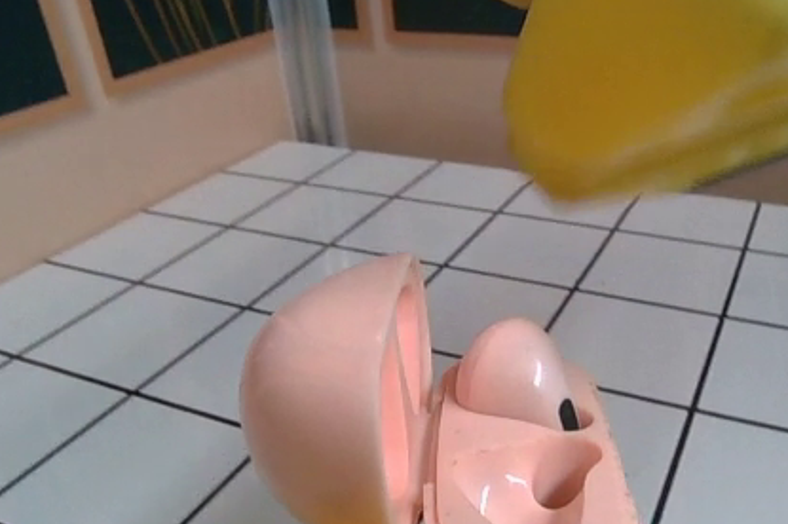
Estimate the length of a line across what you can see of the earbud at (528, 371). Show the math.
Physical size ≈ 1.2 cm
Endpoints: (464, 358), (566, 379)
Size in the image = √((566 - 464)² + (379 - 358)²) = 104 px
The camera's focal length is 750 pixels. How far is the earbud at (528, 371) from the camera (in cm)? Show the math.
Depth = focal length · physical size / size in the image = 750 · 1.2 / 104 = 8.7 cm
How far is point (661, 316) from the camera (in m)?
0.483
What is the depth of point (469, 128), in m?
0.781
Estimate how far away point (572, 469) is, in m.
0.080
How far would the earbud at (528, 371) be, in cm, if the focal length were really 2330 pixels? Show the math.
Depth = focal length · physical size / size in the image = 2330 · 1.2 / 104 = 26.9 cm
